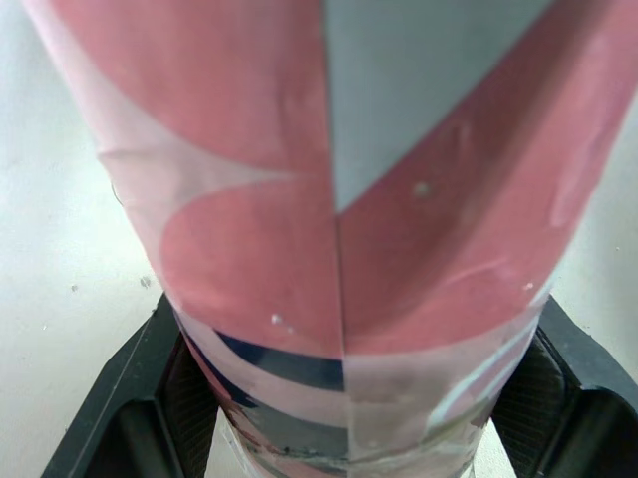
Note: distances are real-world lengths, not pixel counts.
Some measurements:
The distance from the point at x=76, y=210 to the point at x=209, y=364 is 0.105 metres.
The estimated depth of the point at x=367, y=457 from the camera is 0.061 metres.
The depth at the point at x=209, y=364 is 0.063 metres.
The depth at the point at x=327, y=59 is 0.042 metres.
